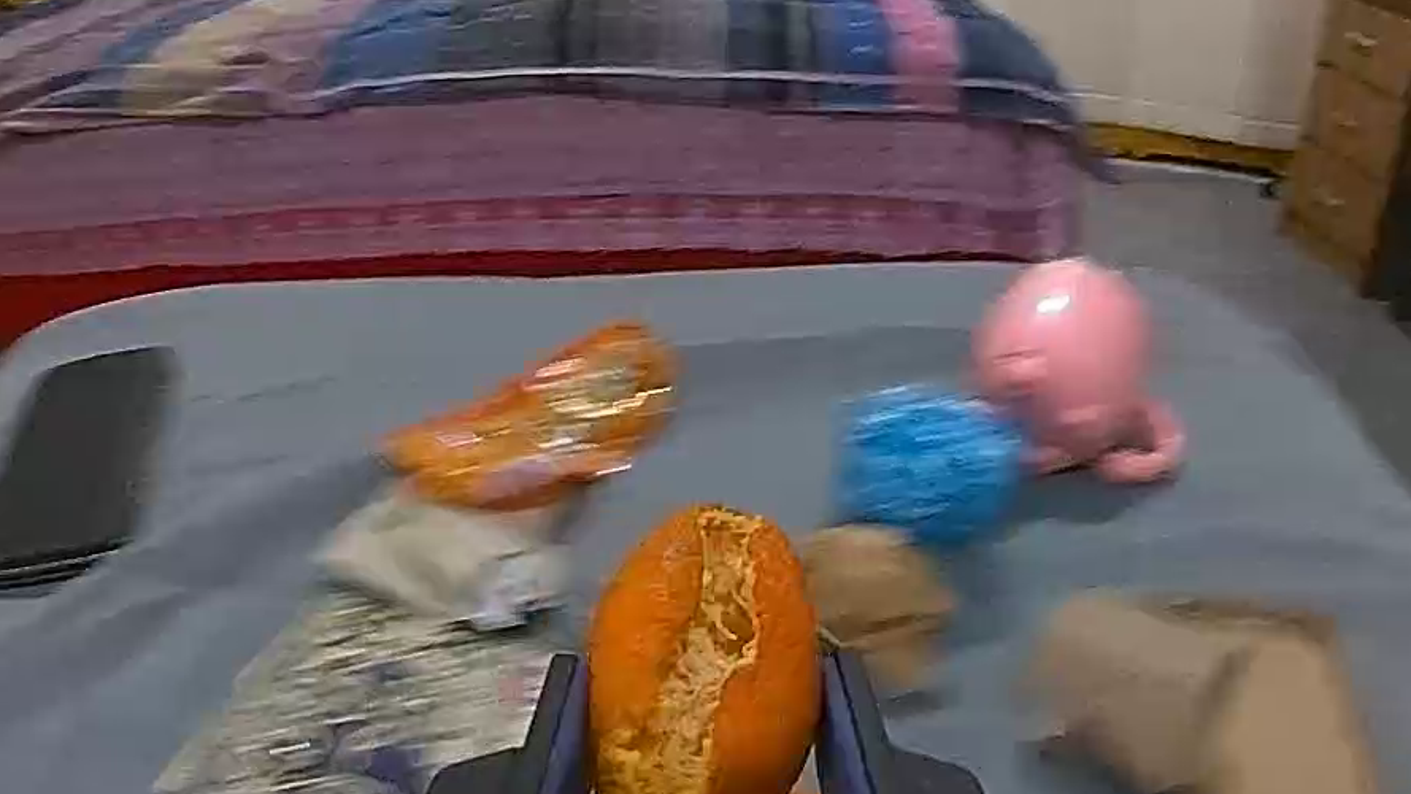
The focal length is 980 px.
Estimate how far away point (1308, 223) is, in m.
2.058
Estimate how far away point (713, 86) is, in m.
1.173
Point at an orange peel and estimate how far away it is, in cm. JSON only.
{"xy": [703, 689], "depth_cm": 10.5}
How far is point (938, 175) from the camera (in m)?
1.226
